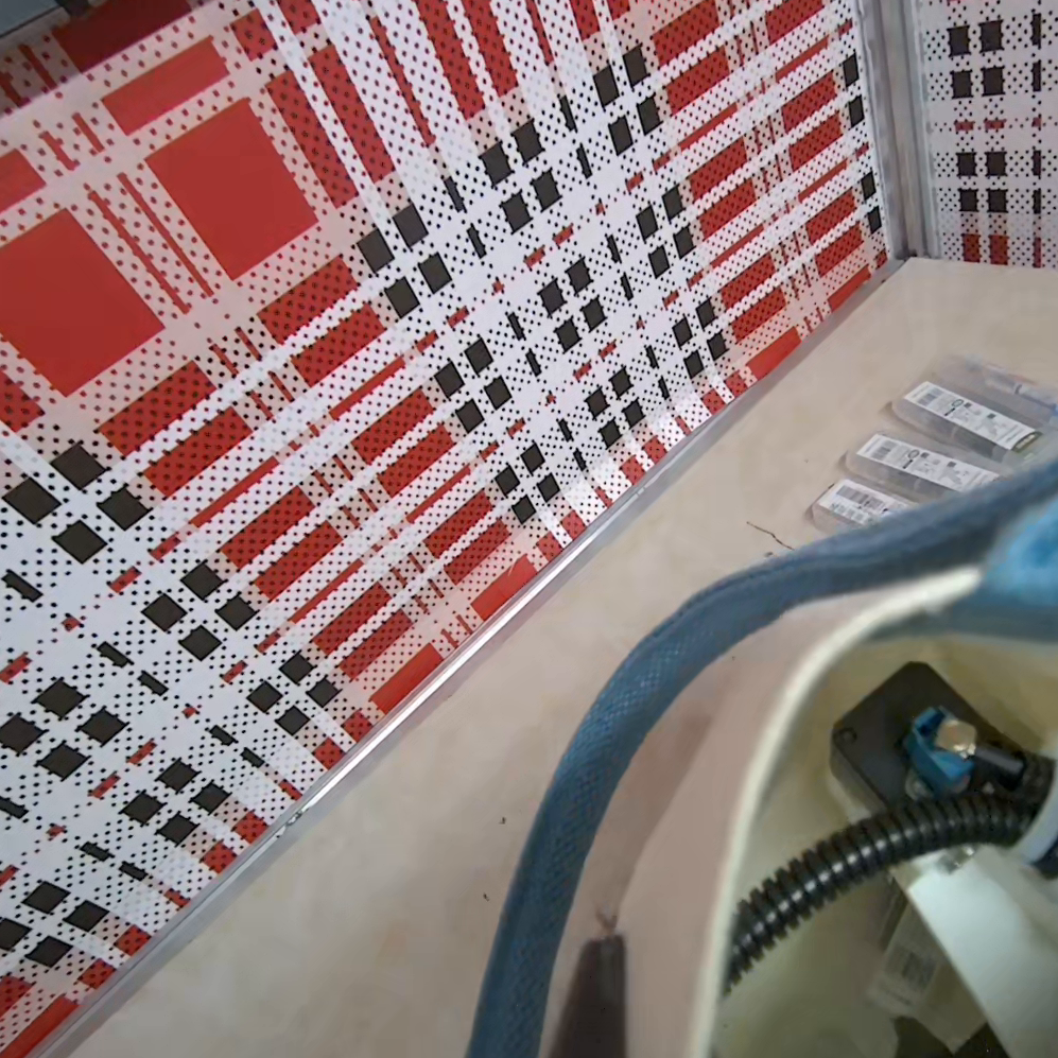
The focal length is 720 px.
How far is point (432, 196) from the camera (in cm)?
51.3
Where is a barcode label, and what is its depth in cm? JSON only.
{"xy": [985, 422], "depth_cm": 53.0}
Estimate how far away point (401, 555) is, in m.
0.60
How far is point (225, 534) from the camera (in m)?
0.51
